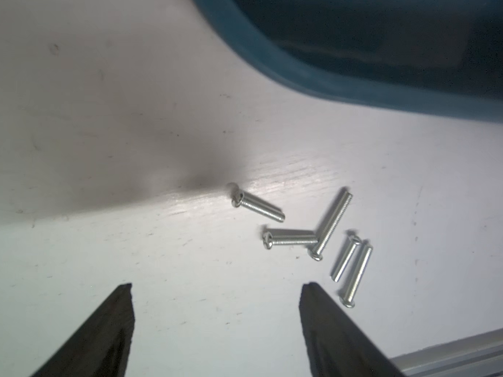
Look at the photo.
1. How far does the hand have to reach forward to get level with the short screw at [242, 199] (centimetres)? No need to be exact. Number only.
5
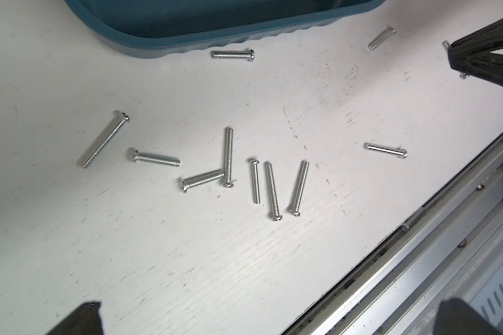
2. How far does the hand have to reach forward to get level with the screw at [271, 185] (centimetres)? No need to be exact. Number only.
16
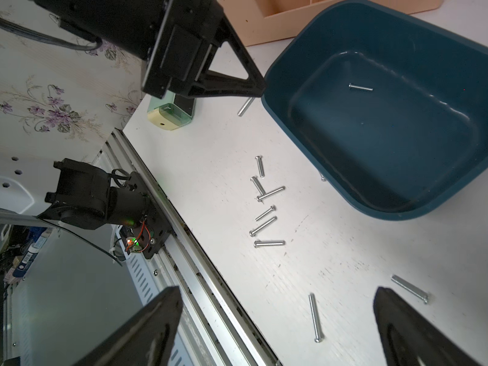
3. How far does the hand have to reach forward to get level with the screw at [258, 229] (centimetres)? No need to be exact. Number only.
17
